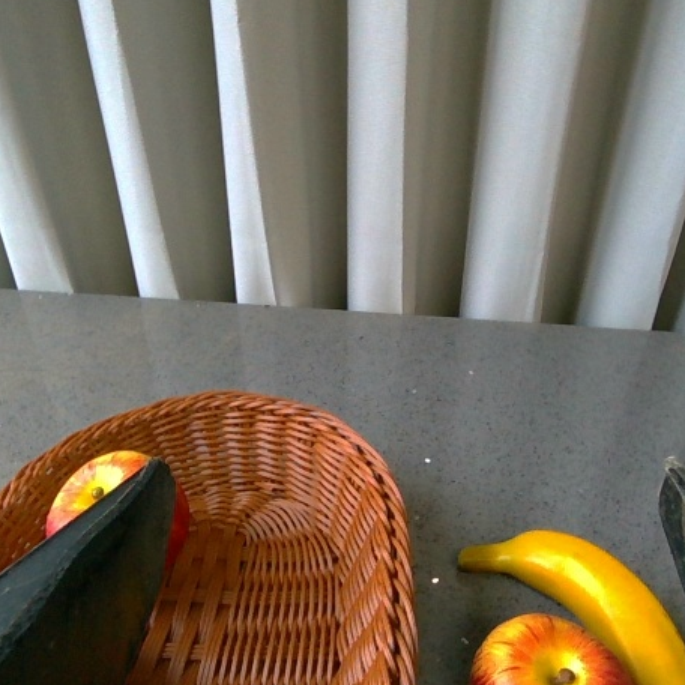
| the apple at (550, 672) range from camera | 26.5 cm |
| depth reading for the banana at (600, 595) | 32.5 cm |
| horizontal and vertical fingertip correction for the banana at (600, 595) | Right: 12.4 cm and down: 20.7 cm |
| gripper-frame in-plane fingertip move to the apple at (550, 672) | Right: 7.8 cm and down: 18.6 cm |
